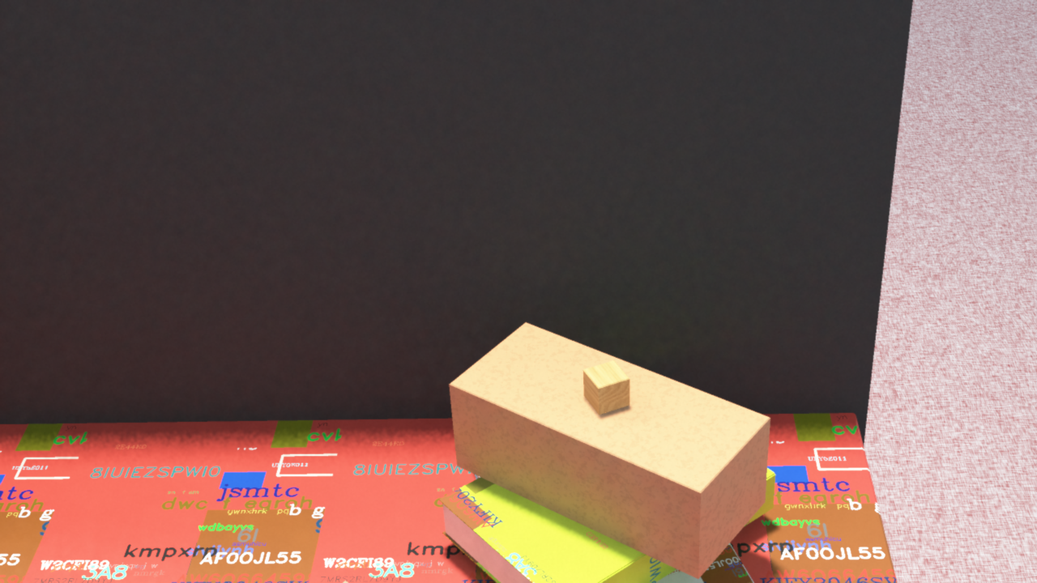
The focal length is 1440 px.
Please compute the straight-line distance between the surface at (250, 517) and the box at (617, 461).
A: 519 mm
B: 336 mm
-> B
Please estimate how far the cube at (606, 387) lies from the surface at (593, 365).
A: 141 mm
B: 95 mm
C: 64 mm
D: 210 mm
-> C
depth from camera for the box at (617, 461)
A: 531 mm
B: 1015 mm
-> B
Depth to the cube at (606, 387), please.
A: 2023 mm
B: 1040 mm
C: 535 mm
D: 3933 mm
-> B
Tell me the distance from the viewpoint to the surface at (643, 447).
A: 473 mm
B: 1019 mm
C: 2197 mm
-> B
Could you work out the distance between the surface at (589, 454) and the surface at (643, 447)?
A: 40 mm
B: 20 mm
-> A
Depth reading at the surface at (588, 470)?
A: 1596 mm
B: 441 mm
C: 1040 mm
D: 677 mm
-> C
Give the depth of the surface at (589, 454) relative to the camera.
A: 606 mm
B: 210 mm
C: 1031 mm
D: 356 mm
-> C
